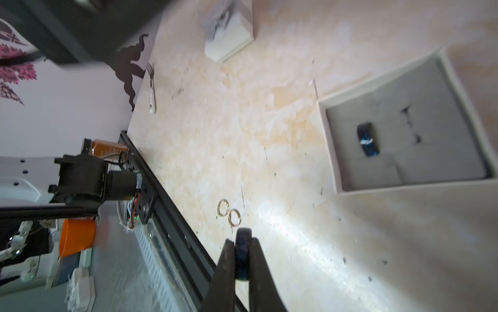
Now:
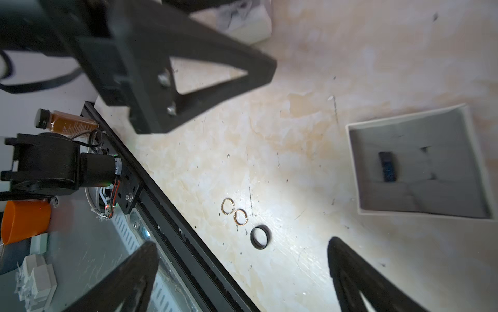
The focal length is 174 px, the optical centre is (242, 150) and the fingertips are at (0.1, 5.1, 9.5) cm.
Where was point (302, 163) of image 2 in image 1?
[287, 154]
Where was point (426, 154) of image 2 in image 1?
[407, 115]
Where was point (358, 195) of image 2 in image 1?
[335, 176]
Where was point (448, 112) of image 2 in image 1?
[426, 61]
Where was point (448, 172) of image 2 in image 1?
[434, 129]
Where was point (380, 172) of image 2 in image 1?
[360, 147]
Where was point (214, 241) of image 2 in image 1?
[212, 245]
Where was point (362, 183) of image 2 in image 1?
[342, 162]
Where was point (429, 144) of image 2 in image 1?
[410, 104]
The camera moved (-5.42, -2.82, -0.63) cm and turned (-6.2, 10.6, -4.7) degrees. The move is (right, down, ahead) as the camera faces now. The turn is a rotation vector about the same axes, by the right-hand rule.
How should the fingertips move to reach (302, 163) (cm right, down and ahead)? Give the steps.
Match in image 1: (287, 154)
Lens distortion: small
With the camera's turn undone = (287, 154) rotated by (6.2, -10.6, 4.7) degrees = (254, 138)
Disparity in x = 254 - 302 = -48 px
Pixels from centre = 254 - 242 = 12 px
Depth = (focal length · move right - pixels from centre · move ahead) / disparity = (174 · (-5.42) - 12 · (-0.63)) / (-48) = (-943.08 - (-7.56)) / (-48) = -935.52 / (-48) = 19.5 cm
Right of the camera = (x - centre x) · depth / focal length = (302 - 242) · 19.5 / 174 = 6.7 cm
Down from the camera = (y - centre y) · depth / focal length = (163 - 150) · 19.5 / 174 = 1.5 cm
From the fingertips = (right, down, depth) - fingertips = (6.7, 1.5, 19.5) - (0.1, 5.1, 9.5) = (6.6, -3.6, 10.0) cm
Between the fingers? no
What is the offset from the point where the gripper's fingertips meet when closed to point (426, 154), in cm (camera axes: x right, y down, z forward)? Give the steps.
Match in image 1: (407, 115)
Lens distortion: small
With the camera's turn undone = (407, 115) rotated by (6.2, -10.6, 4.7) degrees = (360, 112)
Disparity in x = 360 - 426 = -66 px
Pixels from centre = 360 - 242 = 118 px
Depth = (focal length · move right - pixels from centre · move ahead) / disparity = (174 · (-5.42) - 118 · (-0.63)) / (-66) = (-943.08 - (-74.34)) / (-66) = -868.74 / (-66) = 13.2 cm
Right of the camera = (x - centre x) · depth / focal length = (426 - 242) · 13.2 / 174 = 14.0 cm
Down from the camera = (y - centre y) · depth / focal length = (154 - 150) · 13.2 / 174 = 0.3 cm
From the fingertips = (right, down, depth) - fingertips = (14.0, 0.3, 13.2) - (0.1, 5.1, 9.5) = (13.9, -4.8, 3.7) cm
Between the fingers? no
